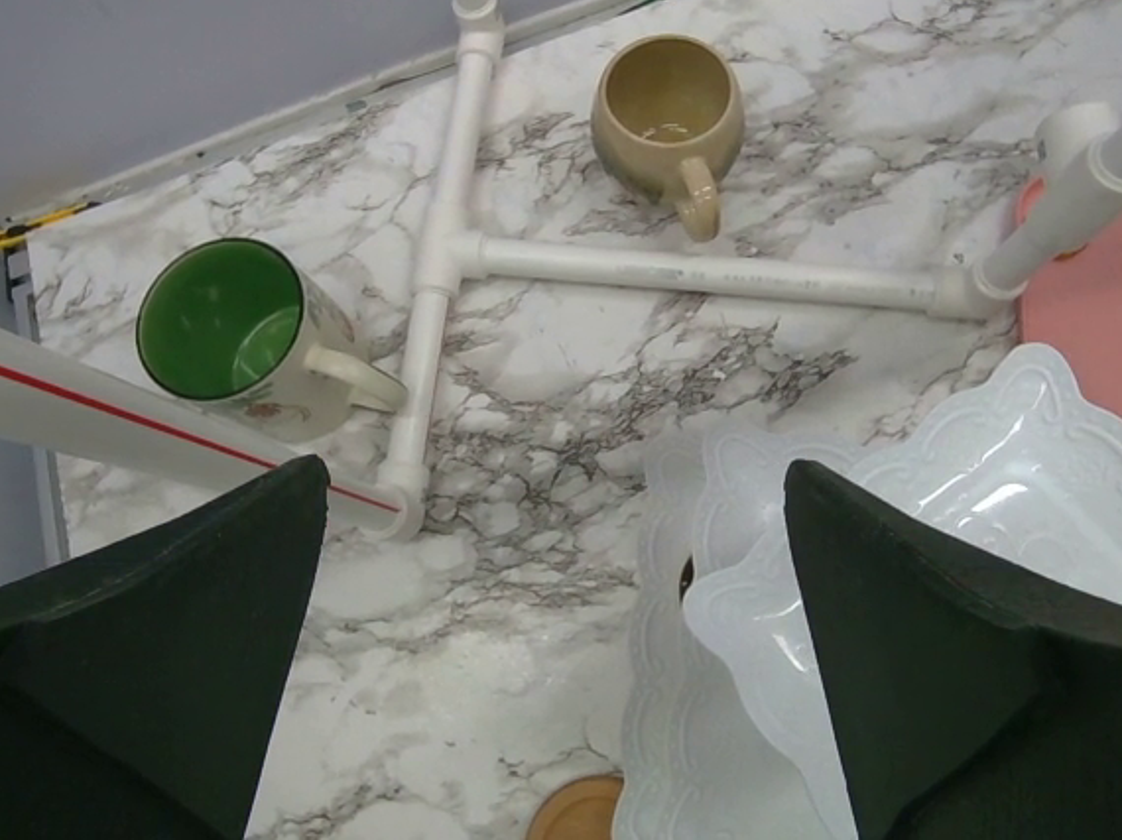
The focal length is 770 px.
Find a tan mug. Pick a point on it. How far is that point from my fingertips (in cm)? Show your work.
Where the fingertips would meet: pixel (554, 475), depth: about 14.9 cm
Tan mug: pixel (668, 111), depth: about 53.1 cm
Ahead = object depth - fingertip depth = 53.1 - 14.9 = 38.2 cm
Right of the fingertips: about 6.1 cm
Down from the fingertips: about -20.3 cm
Total distance = sqrt(ahead^2 + right^2 + down^2) = sqrt(38.2^2 + 6.1^2 + (-20.3)^2) = 43.7 cm
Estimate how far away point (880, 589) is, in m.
0.101
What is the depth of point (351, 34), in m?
0.580
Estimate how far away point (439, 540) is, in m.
0.506
